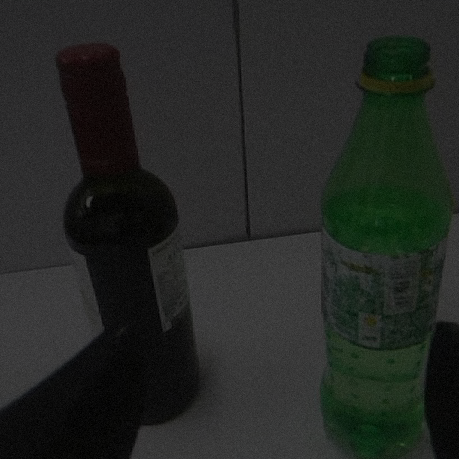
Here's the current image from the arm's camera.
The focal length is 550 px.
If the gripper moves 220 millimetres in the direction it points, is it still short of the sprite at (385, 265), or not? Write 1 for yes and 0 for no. 0
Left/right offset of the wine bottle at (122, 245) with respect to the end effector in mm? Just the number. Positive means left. +76
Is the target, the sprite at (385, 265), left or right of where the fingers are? right
